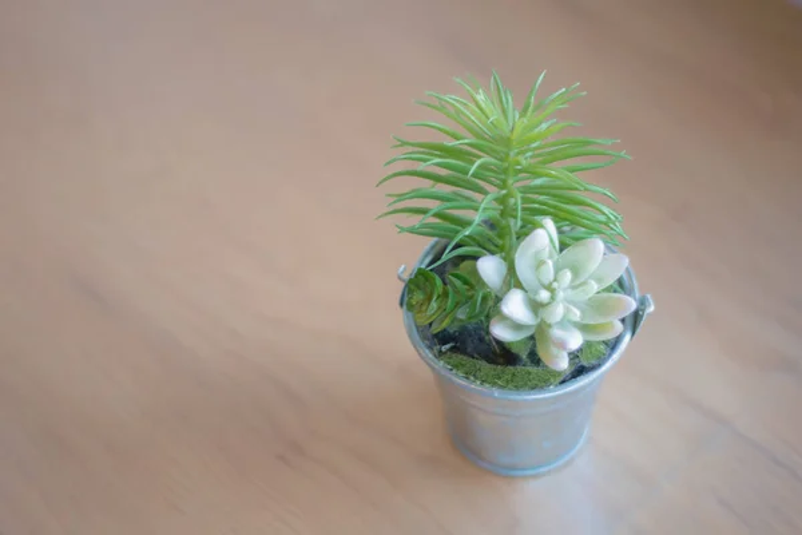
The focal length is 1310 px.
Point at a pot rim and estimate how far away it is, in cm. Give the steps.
Position in the image: (529, 395)
Opposite edges: (412, 341), (631, 339)
Size in the image = sqrt((631 - 412)^2 + (341 - 339)^2) = 219 px
Actual size: about 6.7 cm
Distance = focal length * actual size / size in the image = 1310 * 6.7 / 219 = 40.1 cm
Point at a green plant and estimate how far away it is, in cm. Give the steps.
Position in the image: (503, 207)
Opposite edges: (495, 74), (513, 349)
Size in the image = sqrt((513 - 495)^2 + (349 - 74)^2) = 276 px
Actual size: about 8.1 cm
Distance = focal length * actual size / size in the image = 1310 * 8.1 / 276 = 38.4 cm
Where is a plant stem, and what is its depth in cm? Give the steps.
Position in the image: (508, 217)
Opposite edges: (508, 288), (511, 134)
Size in the image = sqrt((511 - 508)^2 + (288 - 134)^2) = 154 px
Actual size: about 4.6 cm
Distance = focal length * actual size / size in the image = 1310 * 4.6 / 154 = 39.1 cm
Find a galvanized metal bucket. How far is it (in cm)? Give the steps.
Position in the image: (516, 411)
Opposite edges: (447, 416), (596, 389)
Size in the image = sqrt((596 - 447)^2 + (416 - 389)^2) = 151 px
Actual size: about 4.9 cm
Distance = focal length * actual size / size in the image = 1310 * 4.9 / 151 = 42.5 cm
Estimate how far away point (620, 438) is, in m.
0.448
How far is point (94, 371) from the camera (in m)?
0.478
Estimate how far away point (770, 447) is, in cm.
43.6
